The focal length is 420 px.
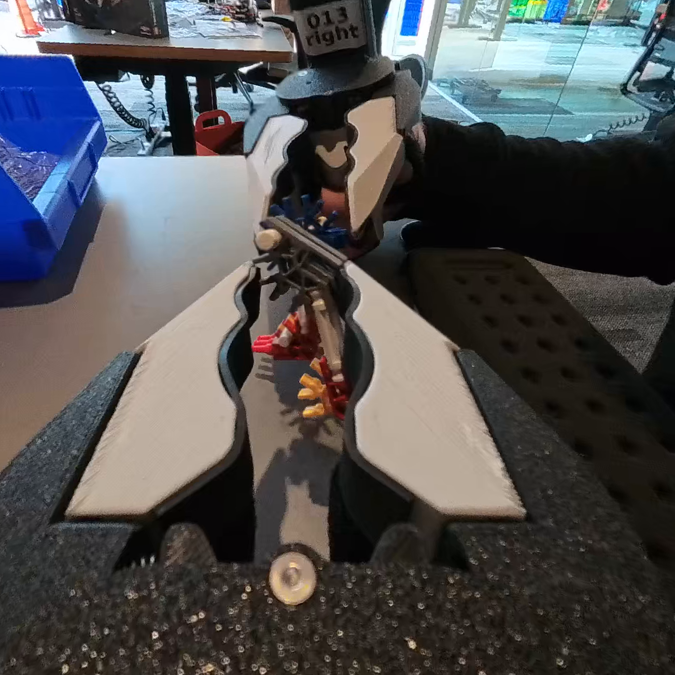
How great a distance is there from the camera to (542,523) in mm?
66

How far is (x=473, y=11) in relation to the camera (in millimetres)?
3861

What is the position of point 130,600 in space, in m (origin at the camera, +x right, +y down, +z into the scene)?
(-0.025, 0.030, 0.049)

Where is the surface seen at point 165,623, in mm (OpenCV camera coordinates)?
(-20, 32, 48)

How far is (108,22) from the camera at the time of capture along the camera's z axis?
4.110ft

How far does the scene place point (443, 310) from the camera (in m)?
0.272

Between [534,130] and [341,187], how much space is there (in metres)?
3.302

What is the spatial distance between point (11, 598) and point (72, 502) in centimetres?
1.3

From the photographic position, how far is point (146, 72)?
122.7 cm

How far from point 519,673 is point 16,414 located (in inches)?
9.40

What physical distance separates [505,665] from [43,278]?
33.2 centimetres

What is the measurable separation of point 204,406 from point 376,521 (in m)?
0.037

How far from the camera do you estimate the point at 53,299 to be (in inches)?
10.34

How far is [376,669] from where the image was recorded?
0.047 meters

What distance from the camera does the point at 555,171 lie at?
1.087 ft

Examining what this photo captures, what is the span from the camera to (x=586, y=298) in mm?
1594

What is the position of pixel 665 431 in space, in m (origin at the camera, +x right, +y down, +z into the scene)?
(0.153, 0.042, 0.217)
